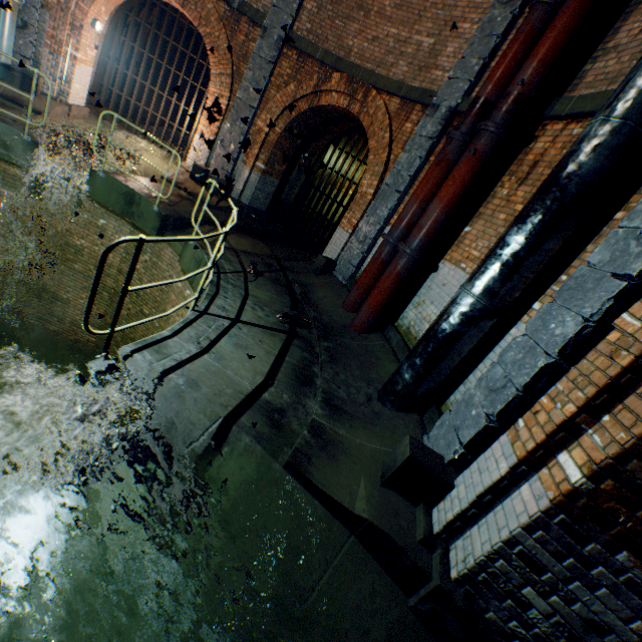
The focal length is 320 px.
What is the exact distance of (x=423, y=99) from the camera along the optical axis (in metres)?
7.07

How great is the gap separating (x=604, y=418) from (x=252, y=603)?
2.68 metres

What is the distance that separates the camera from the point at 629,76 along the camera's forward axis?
10.0 ft

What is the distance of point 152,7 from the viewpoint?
36.8ft

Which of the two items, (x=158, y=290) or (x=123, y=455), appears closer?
(x=123, y=455)

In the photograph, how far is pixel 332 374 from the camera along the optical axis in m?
4.68

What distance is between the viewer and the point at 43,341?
9.23 metres

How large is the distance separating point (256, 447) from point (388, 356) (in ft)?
10.4

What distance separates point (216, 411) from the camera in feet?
10.3

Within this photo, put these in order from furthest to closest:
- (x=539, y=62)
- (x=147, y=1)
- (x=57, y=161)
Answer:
(x=147, y=1) > (x=57, y=161) > (x=539, y=62)

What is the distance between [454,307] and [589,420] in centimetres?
189

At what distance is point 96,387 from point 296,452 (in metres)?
1.89

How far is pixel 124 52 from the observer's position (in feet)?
35.4

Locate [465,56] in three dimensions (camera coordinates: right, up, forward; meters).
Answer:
(2.87, 5.24, 6.36)

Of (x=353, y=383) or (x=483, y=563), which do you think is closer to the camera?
(x=483, y=563)

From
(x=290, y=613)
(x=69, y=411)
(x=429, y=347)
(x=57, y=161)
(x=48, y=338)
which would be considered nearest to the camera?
(x=290, y=613)

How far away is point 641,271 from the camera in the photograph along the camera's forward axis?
92.0 inches

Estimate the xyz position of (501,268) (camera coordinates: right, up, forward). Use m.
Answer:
(1.99, 0.58, 3.54)

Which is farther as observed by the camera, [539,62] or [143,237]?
[539,62]

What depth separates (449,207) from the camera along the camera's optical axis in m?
5.26

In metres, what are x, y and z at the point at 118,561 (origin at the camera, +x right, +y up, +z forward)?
(-1.27, -1.51, 2.02)

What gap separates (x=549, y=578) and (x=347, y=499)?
1.48 m

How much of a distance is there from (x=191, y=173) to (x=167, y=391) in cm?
870
